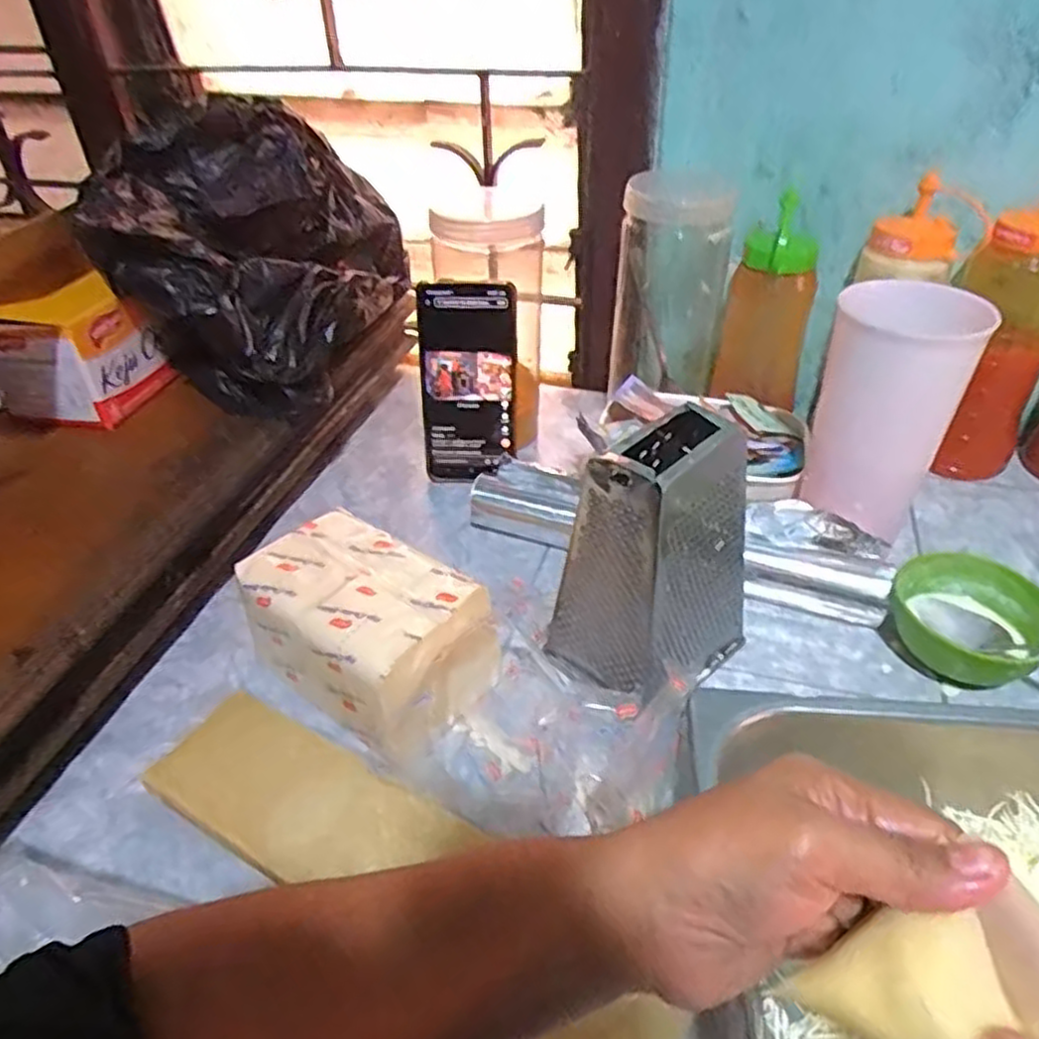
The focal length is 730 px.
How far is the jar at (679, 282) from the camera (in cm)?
65.2
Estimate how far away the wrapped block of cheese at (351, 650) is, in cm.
44.9
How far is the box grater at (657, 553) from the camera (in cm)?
43.5
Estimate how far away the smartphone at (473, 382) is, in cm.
60.2
